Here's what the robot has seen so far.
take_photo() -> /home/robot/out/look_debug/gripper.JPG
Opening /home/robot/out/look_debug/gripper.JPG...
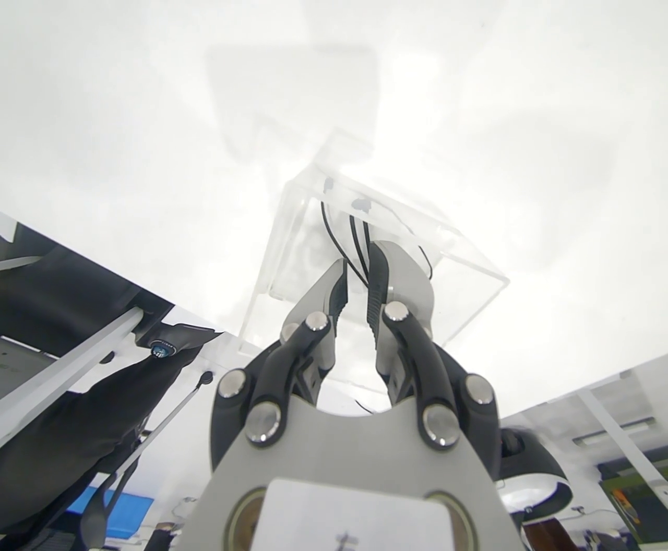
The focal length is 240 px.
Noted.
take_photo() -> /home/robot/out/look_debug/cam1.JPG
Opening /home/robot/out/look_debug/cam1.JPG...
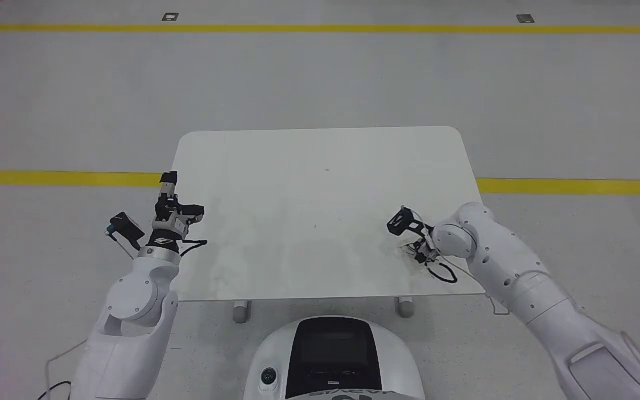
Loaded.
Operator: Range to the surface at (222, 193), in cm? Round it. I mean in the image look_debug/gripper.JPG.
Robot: 12 cm
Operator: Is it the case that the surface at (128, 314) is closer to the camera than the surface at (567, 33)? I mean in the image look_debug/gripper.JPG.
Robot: No
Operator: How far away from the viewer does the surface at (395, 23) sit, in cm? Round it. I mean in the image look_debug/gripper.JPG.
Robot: 9 cm
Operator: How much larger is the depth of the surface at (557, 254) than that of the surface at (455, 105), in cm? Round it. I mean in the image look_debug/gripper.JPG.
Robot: 4 cm
